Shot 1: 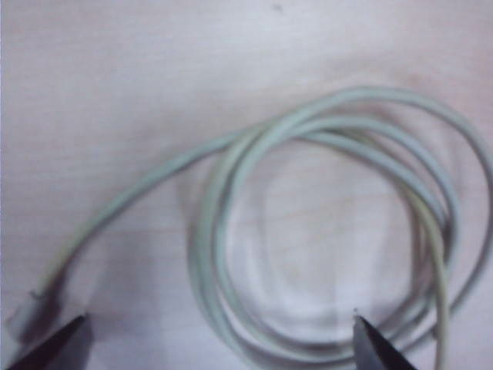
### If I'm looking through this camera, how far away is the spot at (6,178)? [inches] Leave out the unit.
3.6

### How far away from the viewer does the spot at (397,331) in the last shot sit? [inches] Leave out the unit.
4.7

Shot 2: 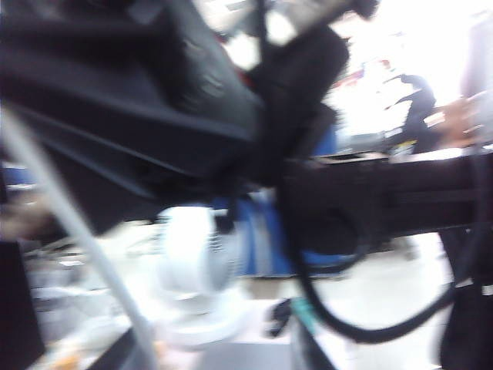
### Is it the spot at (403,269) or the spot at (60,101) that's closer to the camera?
spot at (60,101)

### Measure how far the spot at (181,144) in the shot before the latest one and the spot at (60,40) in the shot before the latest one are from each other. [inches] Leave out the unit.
1.5

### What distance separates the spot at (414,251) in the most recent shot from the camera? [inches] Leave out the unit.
113.1

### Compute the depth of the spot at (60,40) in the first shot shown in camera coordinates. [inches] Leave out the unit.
3.4

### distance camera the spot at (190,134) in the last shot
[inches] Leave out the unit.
4.0

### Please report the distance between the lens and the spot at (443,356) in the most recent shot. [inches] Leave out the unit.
41.8

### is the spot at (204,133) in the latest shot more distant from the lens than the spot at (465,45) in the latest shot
Nope.

